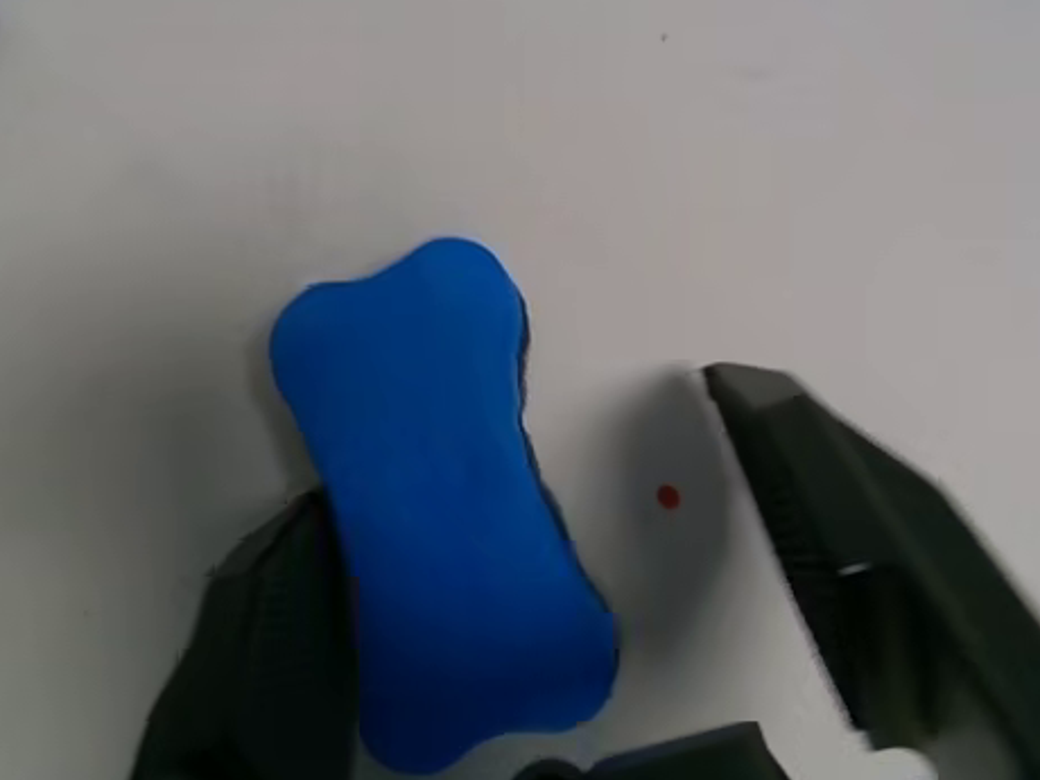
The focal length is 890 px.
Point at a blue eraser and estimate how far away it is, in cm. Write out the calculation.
Position in the image: (439, 498)
Endpoints: (373, 274), (503, 732)
Size in pixels = √((503 - 373)² + (732 - 274)²) = 476 px
True size ≈ 7.1 cm
Distance from the camera = focal length · true size / size in pixels = 890 · 7.1 / 476 = 13.3 cm
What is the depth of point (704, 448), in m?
0.14
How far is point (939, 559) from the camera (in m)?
0.09
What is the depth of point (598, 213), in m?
0.14
